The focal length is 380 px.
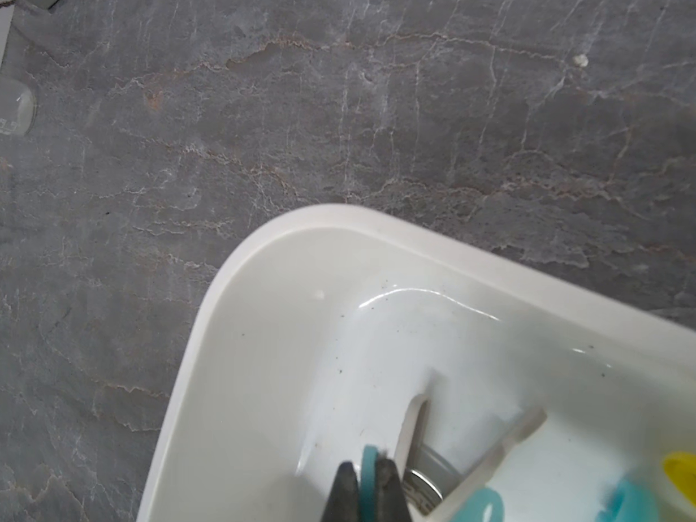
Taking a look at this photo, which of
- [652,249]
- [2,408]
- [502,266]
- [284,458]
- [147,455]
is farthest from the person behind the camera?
[2,408]

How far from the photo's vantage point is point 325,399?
0.533 feet

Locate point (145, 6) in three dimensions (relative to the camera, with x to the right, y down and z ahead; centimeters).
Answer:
(-13.8, -16.2, 26.8)

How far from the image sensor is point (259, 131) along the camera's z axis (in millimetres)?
202

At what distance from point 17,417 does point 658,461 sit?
0.43 m

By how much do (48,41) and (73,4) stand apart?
45mm

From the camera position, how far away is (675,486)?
0.329 ft

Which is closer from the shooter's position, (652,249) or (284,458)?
(652,249)

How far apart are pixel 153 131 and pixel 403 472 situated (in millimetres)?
239

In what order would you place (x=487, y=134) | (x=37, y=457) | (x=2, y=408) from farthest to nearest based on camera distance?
(x=2, y=408), (x=37, y=457), (x=487, y=134)

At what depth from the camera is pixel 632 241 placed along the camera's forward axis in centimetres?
11.3

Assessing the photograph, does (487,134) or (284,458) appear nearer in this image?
(487,134)

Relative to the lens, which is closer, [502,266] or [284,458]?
[502,266]

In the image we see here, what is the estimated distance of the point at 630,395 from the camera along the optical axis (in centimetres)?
10.7

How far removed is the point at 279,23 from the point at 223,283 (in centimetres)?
14.9

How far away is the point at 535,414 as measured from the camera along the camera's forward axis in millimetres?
119

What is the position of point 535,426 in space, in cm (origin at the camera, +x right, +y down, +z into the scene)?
(6.0, 4.9, 11.9)

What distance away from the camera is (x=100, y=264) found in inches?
10.79

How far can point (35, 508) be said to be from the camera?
0.30m

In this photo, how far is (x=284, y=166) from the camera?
19.1 centimetres

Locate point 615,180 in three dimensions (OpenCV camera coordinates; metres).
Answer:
(0.084, -0.023, 0.118)

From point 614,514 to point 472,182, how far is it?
104 millimetres

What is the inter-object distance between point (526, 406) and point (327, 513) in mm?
76
